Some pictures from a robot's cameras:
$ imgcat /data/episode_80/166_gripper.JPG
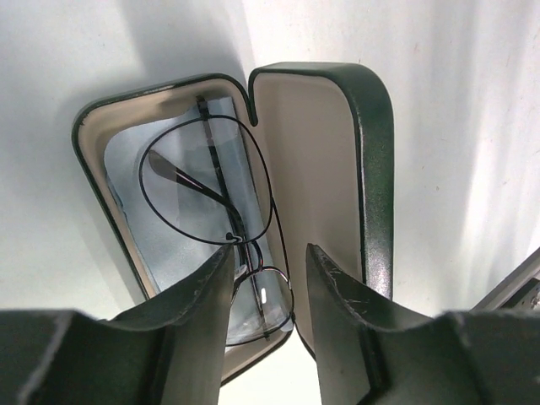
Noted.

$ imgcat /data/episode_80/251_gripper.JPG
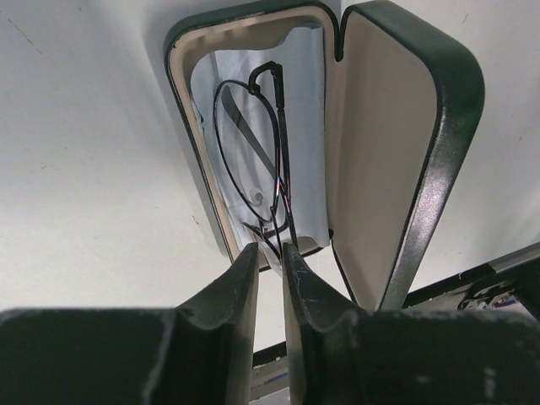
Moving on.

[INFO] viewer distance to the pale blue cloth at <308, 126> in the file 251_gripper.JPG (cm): 16.8
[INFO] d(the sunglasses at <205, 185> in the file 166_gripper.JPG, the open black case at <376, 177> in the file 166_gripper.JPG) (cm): 8.7
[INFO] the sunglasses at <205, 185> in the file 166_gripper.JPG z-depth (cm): 15.4
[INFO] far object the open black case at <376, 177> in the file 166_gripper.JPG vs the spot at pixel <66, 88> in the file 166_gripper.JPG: spot at pixel <66, 88> in the file 166_gripper.JPG
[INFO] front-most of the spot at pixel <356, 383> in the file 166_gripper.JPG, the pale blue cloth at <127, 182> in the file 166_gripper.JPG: spot at pixel <356, 383> in the file 166_gripper.JPG
